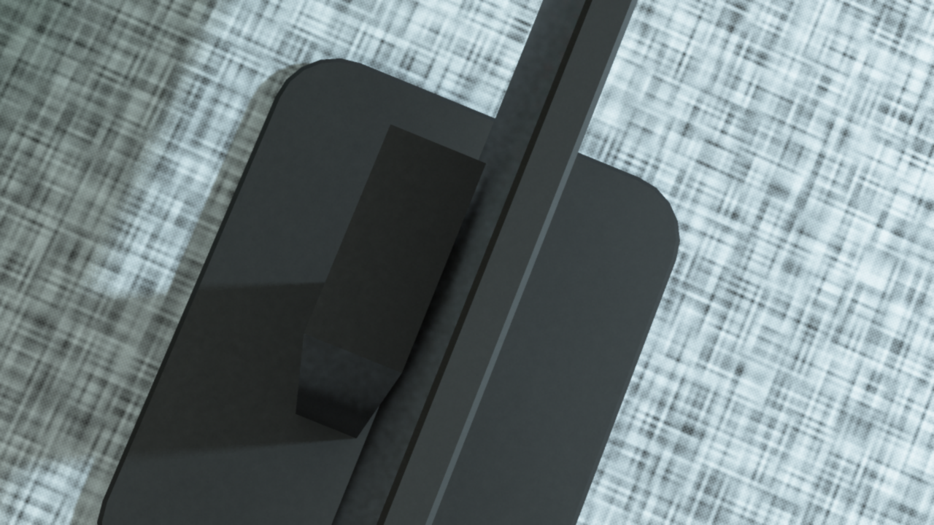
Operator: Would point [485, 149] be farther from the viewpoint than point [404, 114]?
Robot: No
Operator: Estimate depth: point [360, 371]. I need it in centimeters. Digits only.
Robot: 47.0
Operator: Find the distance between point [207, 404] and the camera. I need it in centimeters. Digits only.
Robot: 70.0
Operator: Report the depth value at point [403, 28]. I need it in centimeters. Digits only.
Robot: 74.0
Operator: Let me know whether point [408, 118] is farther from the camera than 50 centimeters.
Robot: Yes
